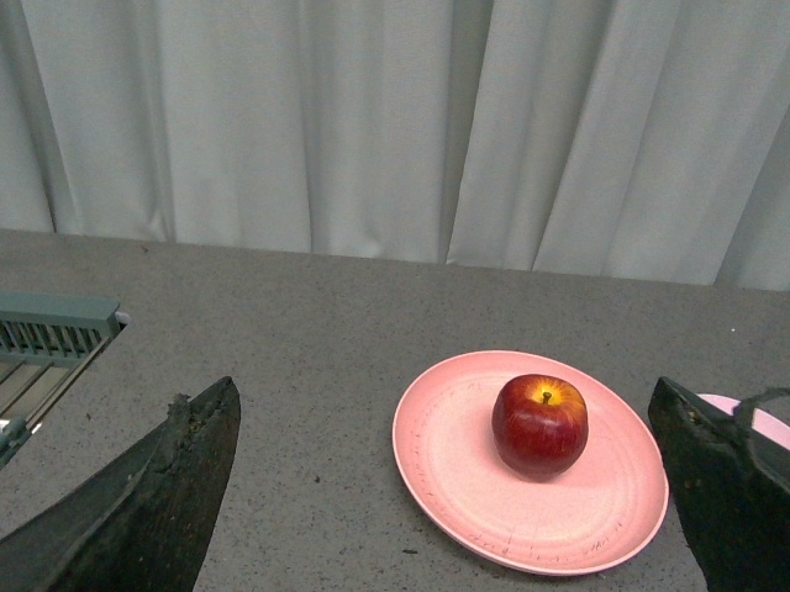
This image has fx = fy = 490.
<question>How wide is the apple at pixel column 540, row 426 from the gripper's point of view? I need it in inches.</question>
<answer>2.9 in</answer>
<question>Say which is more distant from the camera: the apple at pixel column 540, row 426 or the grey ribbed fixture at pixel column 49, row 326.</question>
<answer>the grey ribbed fixture</answer>
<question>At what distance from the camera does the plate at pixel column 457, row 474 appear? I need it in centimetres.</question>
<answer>41.4 cm</answer>
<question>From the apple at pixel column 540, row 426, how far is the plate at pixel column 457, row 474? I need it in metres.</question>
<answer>0.085 m</answer>
